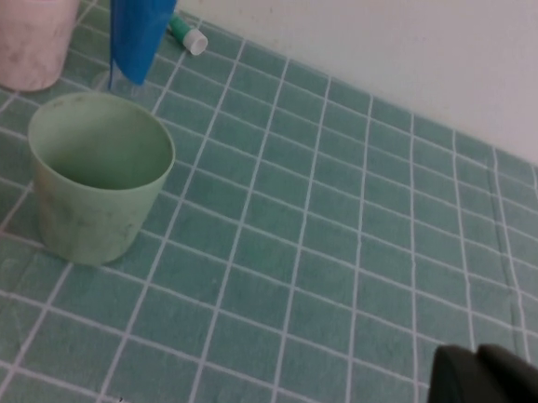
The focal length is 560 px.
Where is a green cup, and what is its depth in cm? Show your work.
Position in the image: (97, 178)
Opposite edges: (94, 92), (115, 259)
Size in pixels = sqrt((115 - 94)^2 + (259 - 92)^2) = 168 px
Physical size: about 10.4 cm
Distance from the camera = focal length * physical size / size in pixels = 560 * 10.4 / 168 = 34.7 cm
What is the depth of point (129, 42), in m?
0.426
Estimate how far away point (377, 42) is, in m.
0.581
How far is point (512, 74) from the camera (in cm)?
57.8
